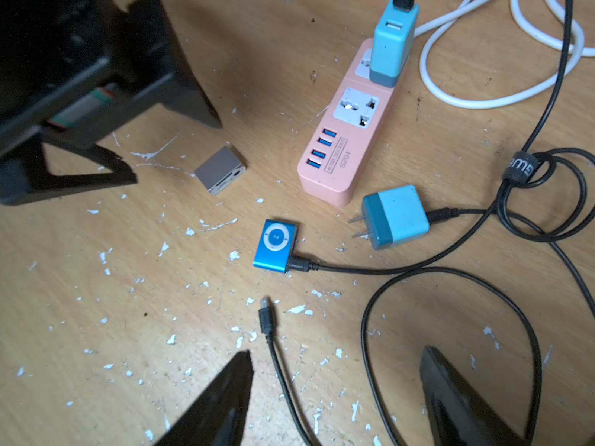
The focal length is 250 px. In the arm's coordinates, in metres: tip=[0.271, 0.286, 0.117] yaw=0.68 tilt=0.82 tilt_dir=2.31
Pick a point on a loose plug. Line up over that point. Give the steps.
Loose plug: pixel (266, 319)
Where the gripper would land: (339, 340)
Error right in the image ≈ -0.058 m
Error up in the image ≈ 0.015 m
Image right, in the arm's axes = (cos(yaw), sin(yaw)) = (cos(0.68), sin(0.68)) = (0.778, 0.629)
Image up, in the arm's axes = (-sin(yaw), cos(yaw)) = (-0.629, 0.778)
Move = error right × image right + error up × image up = -0.058 × (0.778, 0.629) + 0.015 × (-0.629, 0.778) = (-0.055, -0.025) m
Target = tip + move = (0.271, 0.286) + (-0.055, -0.025) = (0.216, 0.261) m
Length of the move = √((-0.055)² + (-0.025)²) = 0.060 m
Lined up to begin with (within 0.02 m)? 0.060 ≥ 0.02, so no
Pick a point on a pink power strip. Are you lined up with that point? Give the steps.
Pink power strip: pixel (339, 154)
Where the gripper would land: (339, 340)
Error right in the image ≈ 0.002 m
Error up in the image ≈ 0.137 m
Image right, in the arm's axes = (cos(yaw), sin(yaw)) = (cos(0.68), sin(0.68)) = (0.778, 0.629)
Image up, in the arm's axes = (-sin(yaw), cos(yaw)) = (-0.629, 0.778)
Move = error right × image right + error up × image up = 0.002 × (0.778, 0.629) + 0.137 × (-0.629, 0.778) = (-0.085, 0.108) m
Target = tip + move = (0.271, 0.286) + (-0.085, 0.108) = (0.186, 0.394) m
Length of the move = √((-0.085)² + 0.108²) = 0.137 m
Lined up (within 0.02 m)? 0.137 ≥ 0.02, so no
